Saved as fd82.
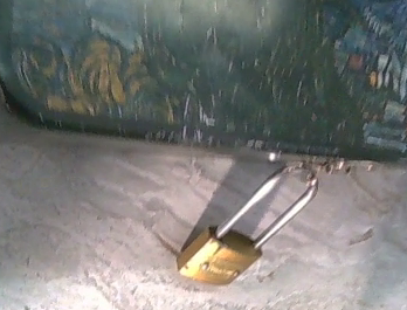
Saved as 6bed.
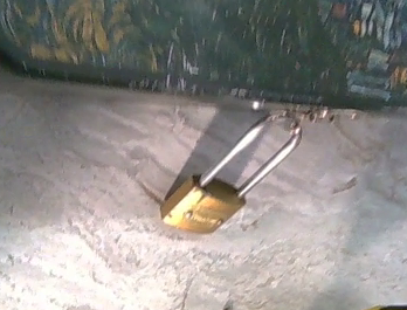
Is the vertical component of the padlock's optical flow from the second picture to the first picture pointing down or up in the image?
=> down
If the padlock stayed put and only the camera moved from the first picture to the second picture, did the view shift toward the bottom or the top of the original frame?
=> the bottom
